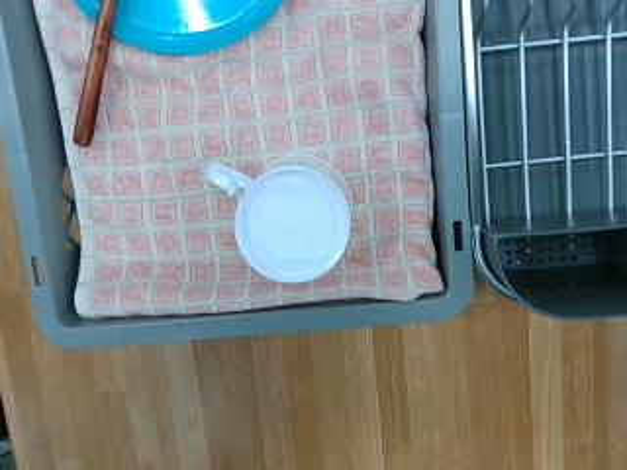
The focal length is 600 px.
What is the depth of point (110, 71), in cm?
41.1
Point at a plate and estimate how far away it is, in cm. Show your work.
Location: (167, 26)
Opposite edges: (114, 27), (255, 27)
Span in pixels = 255 - 114 = 141 px
Physical span ~ 9.3 cm
Depth = focal length * physical span / span in pixels = 600 * 9.3 / 141 = 39.6 cm
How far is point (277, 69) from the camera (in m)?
0.400
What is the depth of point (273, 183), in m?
0.338
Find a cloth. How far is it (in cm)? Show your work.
Location: (326, 83)
Opposite edges: (69, 160), (427, 137)
Span in pixels = sqrt((427 - 69)**2 + (160 - 137)**2) = 359 px
Physical span ~ 24.8 cm
Depth = focal length * physical span / span in pixels = 600 * 24.8 / 359 = 41.4 cm
